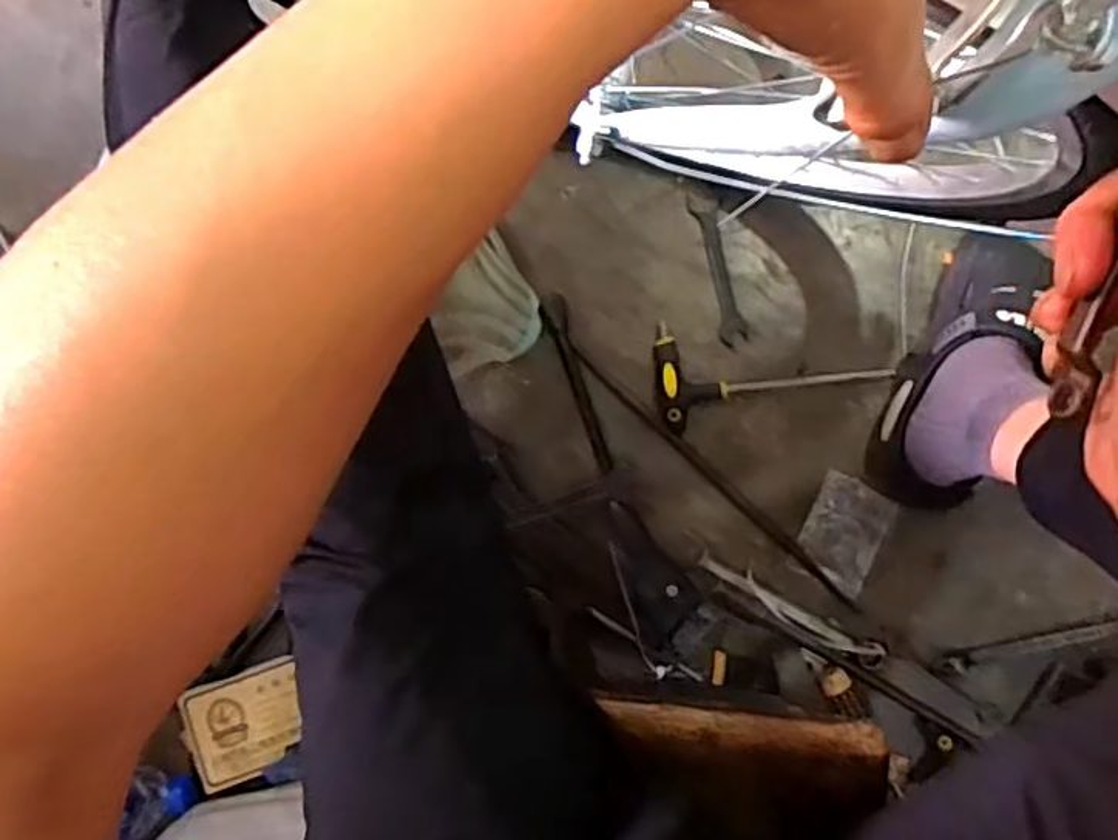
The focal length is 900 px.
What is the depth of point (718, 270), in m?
0.81
